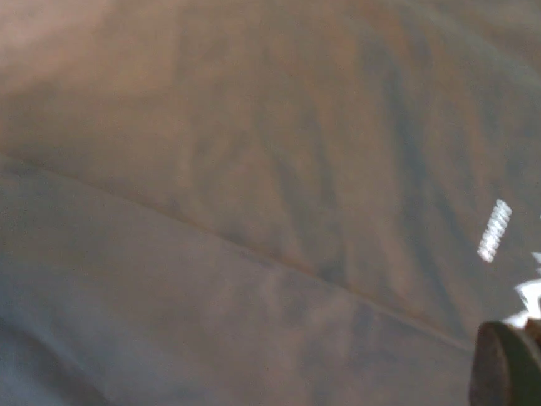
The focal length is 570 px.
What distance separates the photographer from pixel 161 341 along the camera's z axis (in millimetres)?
300

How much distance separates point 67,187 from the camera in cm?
34.0

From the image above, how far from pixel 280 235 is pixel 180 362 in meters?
0.08

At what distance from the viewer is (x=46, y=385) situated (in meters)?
0.30

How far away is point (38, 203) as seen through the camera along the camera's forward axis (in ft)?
1.12

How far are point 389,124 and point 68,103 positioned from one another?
194 millimetres

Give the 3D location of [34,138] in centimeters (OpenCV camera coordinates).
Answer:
(-14.1, -3.9, 35.6)

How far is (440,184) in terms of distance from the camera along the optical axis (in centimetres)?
29.7

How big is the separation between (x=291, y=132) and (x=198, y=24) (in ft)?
0.31

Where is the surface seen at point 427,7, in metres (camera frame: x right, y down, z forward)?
(0.092, -0.114, 0.331)

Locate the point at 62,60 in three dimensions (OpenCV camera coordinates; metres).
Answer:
(-0.129, -0.089, 0.369)

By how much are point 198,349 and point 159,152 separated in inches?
4.51

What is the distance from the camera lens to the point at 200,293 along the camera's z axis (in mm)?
304

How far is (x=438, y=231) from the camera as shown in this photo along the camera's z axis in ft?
0.95

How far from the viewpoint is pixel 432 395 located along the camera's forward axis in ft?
0.86

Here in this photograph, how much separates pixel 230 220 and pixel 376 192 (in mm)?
81

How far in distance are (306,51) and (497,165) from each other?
0.13 meters

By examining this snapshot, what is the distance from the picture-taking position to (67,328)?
1.024 feet
